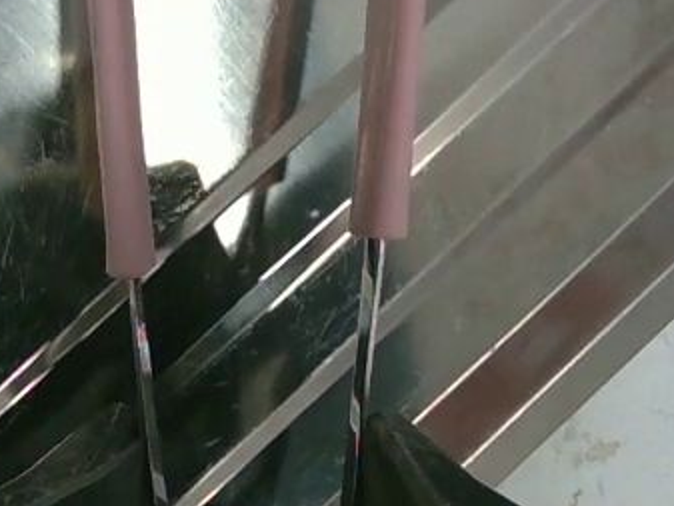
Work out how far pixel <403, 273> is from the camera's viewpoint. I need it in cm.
18.8
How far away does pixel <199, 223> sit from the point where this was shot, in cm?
17.3
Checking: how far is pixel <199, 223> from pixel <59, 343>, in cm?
3.7
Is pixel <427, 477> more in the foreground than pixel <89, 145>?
Yes.
